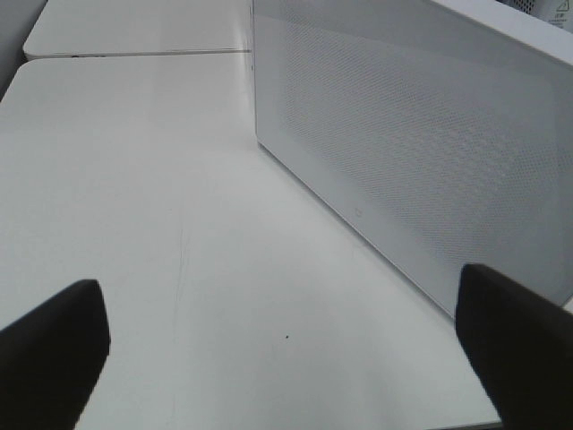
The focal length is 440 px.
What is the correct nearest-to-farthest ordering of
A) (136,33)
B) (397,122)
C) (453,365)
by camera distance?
1. (397,122)
2. (453,365)
3. (136,33)

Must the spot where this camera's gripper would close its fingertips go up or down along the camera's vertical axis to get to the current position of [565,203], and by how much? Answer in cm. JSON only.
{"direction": "up", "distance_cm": 2.7}

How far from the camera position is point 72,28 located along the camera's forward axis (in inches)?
29.22

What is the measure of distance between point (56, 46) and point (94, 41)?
0.186ft

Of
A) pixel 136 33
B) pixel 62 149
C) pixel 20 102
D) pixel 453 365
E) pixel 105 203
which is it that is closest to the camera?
pixel 453 365

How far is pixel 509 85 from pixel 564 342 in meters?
0.20

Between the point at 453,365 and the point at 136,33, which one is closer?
the point at 453,365

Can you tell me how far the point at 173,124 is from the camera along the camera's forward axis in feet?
1.89

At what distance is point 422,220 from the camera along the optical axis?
0.36 m

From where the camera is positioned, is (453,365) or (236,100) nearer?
(453,365)

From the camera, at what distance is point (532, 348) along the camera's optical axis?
0.297 feet

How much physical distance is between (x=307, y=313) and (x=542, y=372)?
0.32 meters

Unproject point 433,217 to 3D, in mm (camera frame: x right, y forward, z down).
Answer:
(117, 348, 17)

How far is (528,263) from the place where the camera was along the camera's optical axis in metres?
0.29

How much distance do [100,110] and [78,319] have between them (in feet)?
1.79

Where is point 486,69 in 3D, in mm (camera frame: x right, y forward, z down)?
(115, 254, -72)

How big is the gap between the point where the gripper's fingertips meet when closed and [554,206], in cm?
20.9

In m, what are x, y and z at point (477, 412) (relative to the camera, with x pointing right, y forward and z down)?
(0.148, 0.344, 0.167)

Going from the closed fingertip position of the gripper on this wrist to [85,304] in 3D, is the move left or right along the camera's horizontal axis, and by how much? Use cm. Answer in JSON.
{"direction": "left", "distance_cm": 4.8}

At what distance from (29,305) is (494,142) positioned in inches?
15.74

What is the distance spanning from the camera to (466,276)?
11.7 cm

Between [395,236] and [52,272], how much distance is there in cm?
32.3

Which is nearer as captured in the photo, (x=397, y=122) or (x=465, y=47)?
(x=465, y=47)

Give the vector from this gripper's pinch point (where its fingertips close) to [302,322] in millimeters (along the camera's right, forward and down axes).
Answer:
(15, 270, 81)

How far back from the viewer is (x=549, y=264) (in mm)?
279

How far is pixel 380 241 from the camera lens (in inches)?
16.99

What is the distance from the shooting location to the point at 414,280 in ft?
1.36
